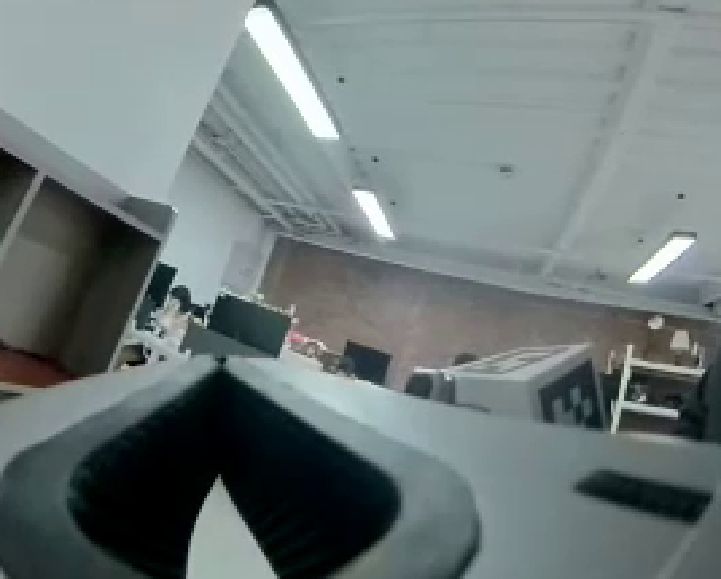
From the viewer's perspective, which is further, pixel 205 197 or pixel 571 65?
pixel 205 197

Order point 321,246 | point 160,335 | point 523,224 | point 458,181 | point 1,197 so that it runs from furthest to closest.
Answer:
point 321,246 > point 523,224 > point 458,181 > point 160,335 > point 1,197

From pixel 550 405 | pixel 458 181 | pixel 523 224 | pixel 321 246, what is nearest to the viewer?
pixel 550 405

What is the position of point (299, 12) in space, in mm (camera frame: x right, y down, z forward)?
(-278, -1672, 2102)

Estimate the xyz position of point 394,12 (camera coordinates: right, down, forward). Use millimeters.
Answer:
(282, -1507, 1995)

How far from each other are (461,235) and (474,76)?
283.3 cm

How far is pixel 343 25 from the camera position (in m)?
2.161

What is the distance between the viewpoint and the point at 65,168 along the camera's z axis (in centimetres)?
49.6

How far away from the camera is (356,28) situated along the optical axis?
2.172 metres

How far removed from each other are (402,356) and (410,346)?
0.172 meters

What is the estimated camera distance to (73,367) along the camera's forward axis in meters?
0.578

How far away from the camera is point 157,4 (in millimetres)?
563

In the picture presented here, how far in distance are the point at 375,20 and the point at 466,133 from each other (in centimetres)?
125.3

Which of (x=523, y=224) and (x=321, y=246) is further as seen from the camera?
(x=321, y=246)

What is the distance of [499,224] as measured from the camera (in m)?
4.543

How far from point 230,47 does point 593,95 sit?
241.9cm

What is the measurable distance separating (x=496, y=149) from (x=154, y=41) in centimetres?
304.4

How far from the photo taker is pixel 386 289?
229.57 inches

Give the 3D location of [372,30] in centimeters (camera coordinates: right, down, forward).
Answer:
(15.8, -151.6, 217.5)

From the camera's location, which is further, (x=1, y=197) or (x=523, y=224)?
(x=523, y=224)

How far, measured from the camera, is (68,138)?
0.491 m

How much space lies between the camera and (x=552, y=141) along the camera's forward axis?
291.4 centimetres

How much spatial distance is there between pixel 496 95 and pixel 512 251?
2.751 m
